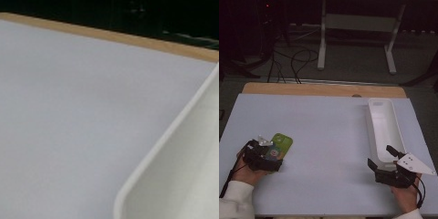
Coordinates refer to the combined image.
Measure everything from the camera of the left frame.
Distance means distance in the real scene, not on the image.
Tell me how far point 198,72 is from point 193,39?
1894 millimetres

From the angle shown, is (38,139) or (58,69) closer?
(38,139)

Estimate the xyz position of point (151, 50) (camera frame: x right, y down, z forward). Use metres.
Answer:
(0.062, -0.088, 0.461)

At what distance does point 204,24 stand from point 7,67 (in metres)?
1.974

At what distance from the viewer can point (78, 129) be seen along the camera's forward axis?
28.9 cm

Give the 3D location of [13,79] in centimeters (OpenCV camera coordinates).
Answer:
(-12.3, -3.8, 37.3)

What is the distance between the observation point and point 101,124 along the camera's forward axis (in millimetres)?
298

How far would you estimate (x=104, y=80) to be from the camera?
375 millimetres

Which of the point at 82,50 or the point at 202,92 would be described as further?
the point at 82,50

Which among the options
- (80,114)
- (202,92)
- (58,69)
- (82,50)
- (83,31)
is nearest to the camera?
(202,92)

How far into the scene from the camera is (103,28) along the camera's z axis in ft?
5.415

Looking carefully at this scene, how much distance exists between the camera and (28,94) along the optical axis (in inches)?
13.50

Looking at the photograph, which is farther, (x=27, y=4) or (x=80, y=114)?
(x=27, y=4)

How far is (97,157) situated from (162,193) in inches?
4.43

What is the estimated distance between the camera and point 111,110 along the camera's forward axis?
31.9cm

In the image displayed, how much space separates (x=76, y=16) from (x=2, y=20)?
1.107m

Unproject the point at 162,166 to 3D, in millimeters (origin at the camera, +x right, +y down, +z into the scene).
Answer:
(23, 25, 133)

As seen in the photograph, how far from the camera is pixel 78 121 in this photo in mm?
301

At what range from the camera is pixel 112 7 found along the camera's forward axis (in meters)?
1.564

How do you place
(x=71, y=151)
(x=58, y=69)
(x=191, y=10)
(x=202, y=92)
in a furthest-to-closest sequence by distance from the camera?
(x=191, y=10)
(x=58, y=69)
(x=71, y=151)
(x=202, y=92)

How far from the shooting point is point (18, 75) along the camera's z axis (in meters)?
0.384

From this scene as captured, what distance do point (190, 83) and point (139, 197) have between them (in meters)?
0.276

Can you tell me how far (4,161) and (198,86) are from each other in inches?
9.34
